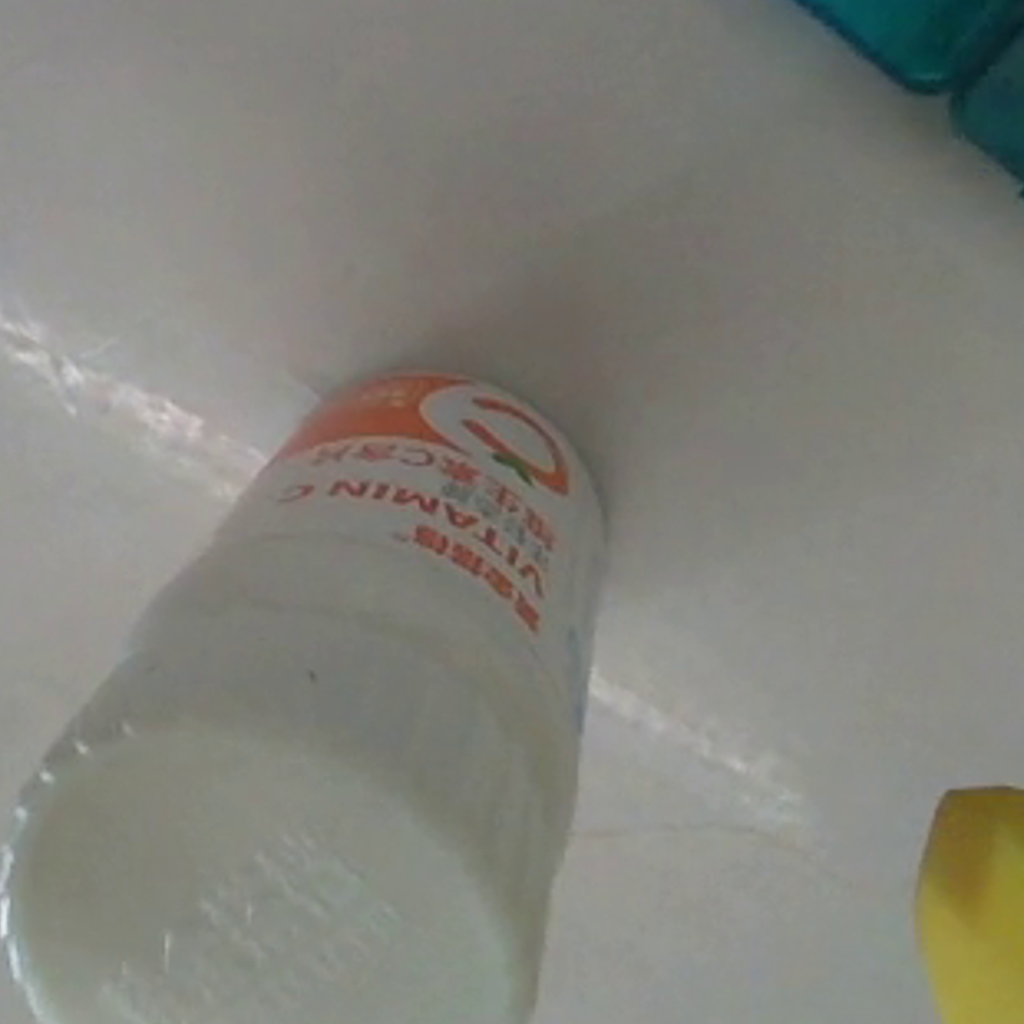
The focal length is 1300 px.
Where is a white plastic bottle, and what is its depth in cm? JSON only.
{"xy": [282, 850], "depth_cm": 9.0}
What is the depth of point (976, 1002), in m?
0.086
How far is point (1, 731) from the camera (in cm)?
19.6
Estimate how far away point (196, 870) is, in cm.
9.2
